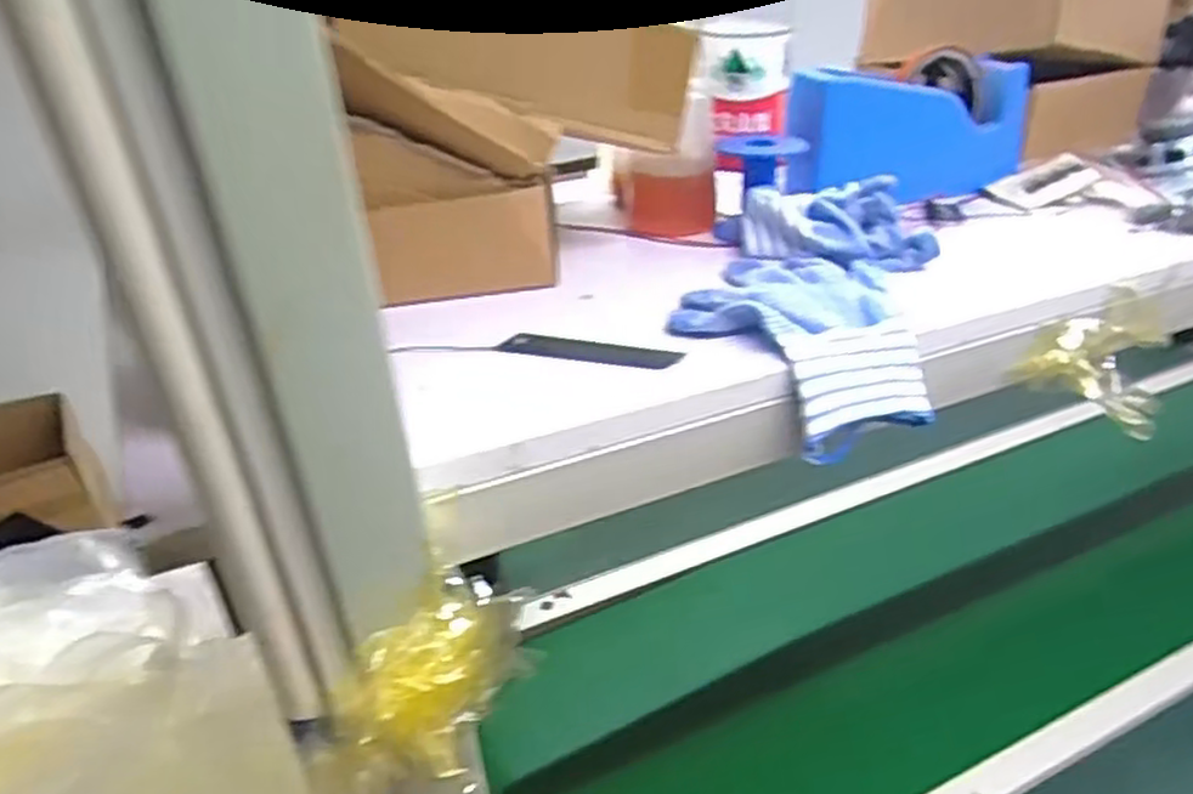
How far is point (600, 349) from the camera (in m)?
0.465
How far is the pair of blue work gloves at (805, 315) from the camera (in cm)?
52.3
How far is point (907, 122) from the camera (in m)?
0.646
